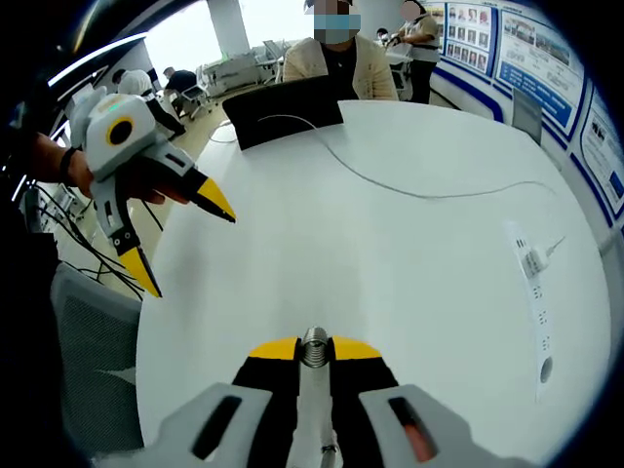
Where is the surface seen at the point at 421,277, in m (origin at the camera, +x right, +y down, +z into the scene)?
(0.118, 0.040, 0.206)

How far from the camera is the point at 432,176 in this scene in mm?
283

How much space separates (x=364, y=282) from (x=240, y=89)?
4.522m

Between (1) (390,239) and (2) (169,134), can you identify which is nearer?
(1) (390,239)

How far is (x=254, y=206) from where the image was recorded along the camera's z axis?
287 millimetres

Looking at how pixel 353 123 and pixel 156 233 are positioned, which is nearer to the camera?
pixel 353 123

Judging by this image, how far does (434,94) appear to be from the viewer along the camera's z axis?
227.8 centimetres

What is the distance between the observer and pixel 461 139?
343 millimetres

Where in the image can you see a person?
(340,59)

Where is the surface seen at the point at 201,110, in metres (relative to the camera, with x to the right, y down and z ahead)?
(-2.054, -2.345, 2.698)

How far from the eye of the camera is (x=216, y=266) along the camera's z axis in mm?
241

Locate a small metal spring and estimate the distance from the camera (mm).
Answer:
(314, 345), 109 mm

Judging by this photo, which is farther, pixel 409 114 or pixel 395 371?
pixel 409 114

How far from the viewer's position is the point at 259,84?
306.5 cm

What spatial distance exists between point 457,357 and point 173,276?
0.371 meters

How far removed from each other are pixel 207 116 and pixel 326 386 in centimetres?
372.5

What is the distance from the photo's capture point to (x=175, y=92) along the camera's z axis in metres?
2.064

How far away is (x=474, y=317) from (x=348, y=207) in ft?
0.699

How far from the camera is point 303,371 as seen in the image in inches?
6.68
